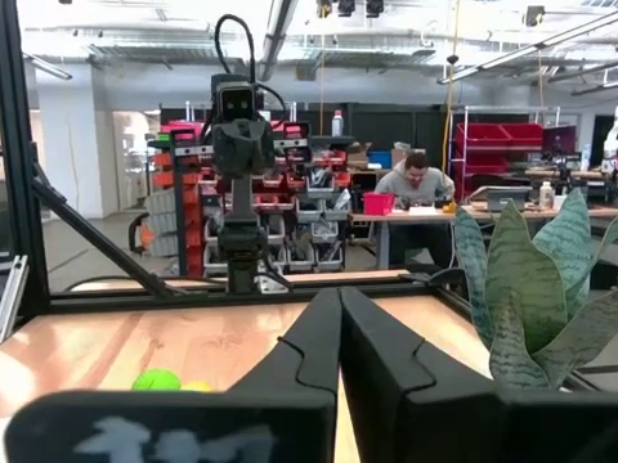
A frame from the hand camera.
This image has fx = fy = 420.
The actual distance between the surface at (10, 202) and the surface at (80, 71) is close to 5.3 m.
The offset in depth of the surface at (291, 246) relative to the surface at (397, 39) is -2.3 m.
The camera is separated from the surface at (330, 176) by 2.7 m.
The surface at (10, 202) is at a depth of 0.7 m.
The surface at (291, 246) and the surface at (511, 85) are 4.5 m apart.
